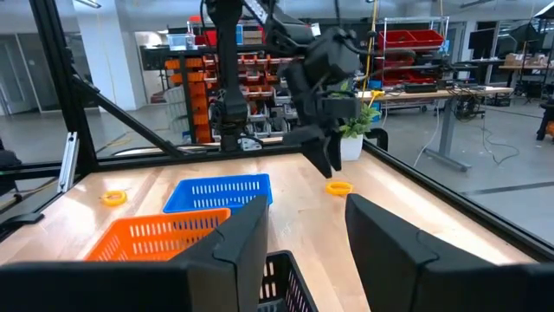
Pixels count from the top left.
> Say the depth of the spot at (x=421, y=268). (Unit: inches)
The camera is 2.3 in from the spot at (x=421, y=268).
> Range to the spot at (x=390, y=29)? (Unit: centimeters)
Close to 469.4 cm.
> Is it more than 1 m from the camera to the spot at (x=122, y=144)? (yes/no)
yes
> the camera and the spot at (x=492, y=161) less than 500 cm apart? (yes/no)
yes
